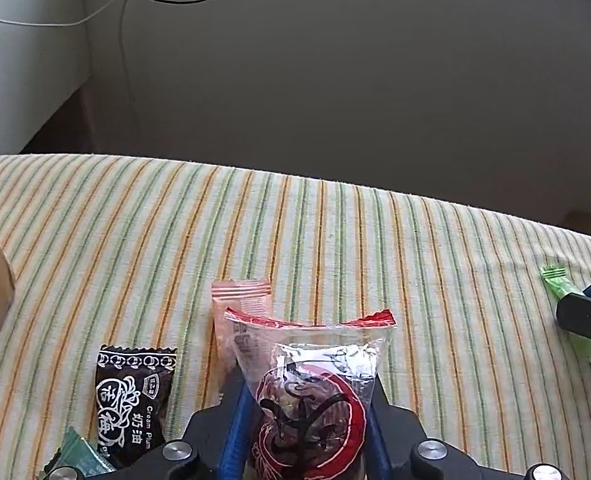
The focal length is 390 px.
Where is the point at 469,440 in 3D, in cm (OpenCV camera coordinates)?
(6.4, 7.2, 11.8)

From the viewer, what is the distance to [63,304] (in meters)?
0.133

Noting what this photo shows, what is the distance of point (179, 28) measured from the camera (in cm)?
47.4

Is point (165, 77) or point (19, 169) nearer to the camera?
point (19, 169)

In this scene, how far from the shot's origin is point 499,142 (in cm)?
56.7

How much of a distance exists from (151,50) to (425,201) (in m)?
0.483

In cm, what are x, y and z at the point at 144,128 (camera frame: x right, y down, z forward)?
(-25.0, -19.0, 59.3)

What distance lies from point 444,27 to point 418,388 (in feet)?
1.654

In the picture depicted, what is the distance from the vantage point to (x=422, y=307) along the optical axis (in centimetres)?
15.6

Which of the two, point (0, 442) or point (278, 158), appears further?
point (278, 158)

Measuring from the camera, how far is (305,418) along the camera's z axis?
9.1cm

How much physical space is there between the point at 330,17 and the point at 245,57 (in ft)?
0.434

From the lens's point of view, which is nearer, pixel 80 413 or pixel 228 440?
pixel 228 440

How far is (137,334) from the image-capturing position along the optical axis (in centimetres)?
13.0

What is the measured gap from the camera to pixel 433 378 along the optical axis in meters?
0.134

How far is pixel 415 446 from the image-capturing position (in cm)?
7.3

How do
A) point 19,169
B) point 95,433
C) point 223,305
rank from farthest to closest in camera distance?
point 19,169
point 223,305
point 95,433

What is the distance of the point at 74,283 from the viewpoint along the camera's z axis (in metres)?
0.139

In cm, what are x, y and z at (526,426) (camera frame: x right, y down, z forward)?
(9.4, 7.3, 12.2)

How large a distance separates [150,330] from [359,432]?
0.084 m

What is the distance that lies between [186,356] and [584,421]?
0.175 meters

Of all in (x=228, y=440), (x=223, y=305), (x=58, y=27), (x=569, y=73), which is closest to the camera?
(x=228, y=440)

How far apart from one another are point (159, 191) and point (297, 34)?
15.87 inches
